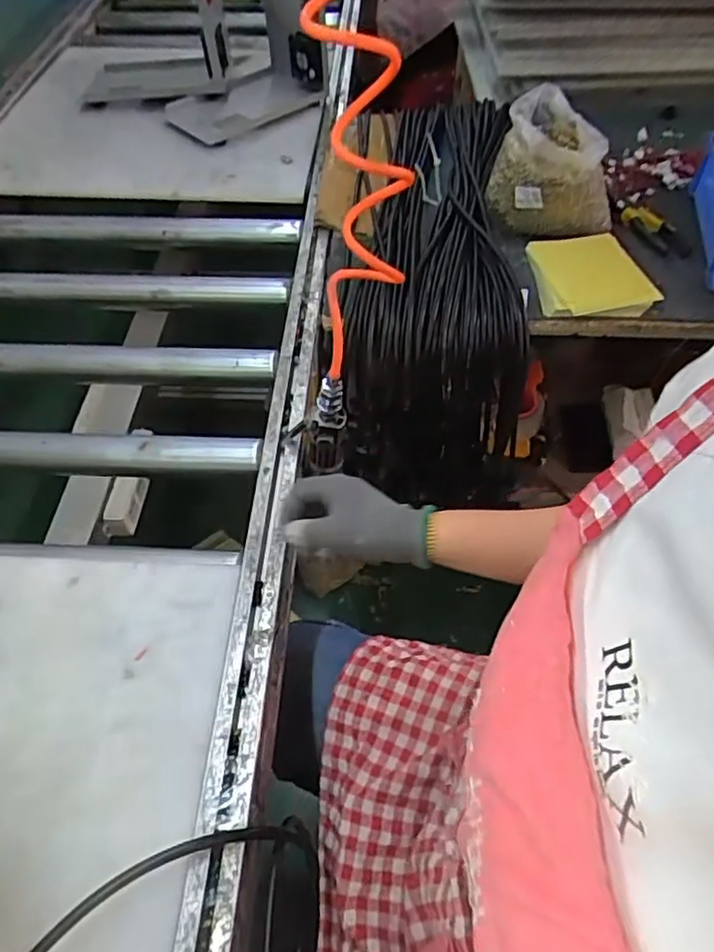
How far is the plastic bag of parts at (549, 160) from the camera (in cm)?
92.4
